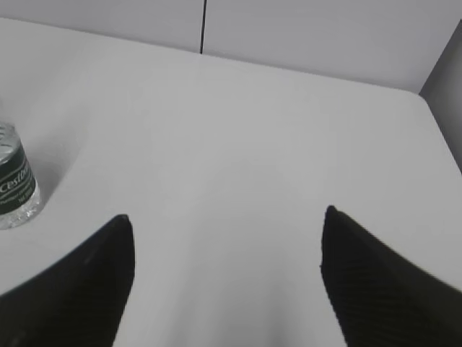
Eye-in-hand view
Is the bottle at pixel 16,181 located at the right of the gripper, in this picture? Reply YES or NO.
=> NO
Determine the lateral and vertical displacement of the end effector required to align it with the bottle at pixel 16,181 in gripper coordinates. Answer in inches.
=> You'd move 6.8 in to the left and 2.6 in down.
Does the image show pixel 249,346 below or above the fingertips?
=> Pixel 249,346 appears below the fingertips in the image.
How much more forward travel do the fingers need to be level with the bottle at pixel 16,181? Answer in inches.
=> The bottle at pixel 16,181 is 6.6 in ahead.
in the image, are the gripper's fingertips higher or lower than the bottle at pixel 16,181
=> In the image, the gripper's fingertips appear lower than the bottle at pixel 16,181.
